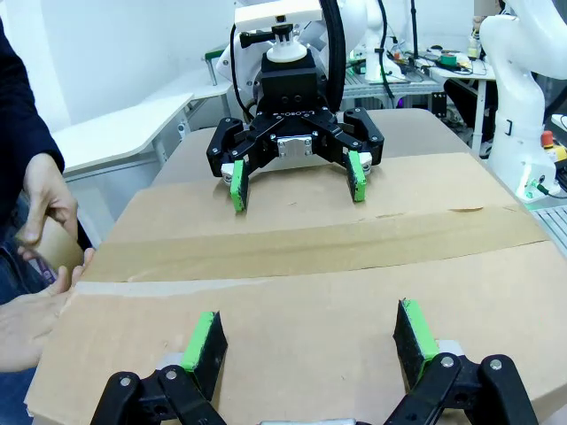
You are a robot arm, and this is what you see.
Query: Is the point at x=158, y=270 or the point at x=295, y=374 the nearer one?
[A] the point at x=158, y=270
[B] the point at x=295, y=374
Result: B
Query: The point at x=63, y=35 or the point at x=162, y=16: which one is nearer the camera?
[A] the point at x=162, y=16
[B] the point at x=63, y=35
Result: B
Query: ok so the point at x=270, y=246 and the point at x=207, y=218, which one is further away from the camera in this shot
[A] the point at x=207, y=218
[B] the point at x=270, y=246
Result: A
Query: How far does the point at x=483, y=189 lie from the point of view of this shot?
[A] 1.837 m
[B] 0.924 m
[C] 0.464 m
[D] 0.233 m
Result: D
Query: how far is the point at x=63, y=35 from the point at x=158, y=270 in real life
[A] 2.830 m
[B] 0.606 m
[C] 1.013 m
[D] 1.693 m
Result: D
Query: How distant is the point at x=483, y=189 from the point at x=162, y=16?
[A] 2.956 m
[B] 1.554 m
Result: A
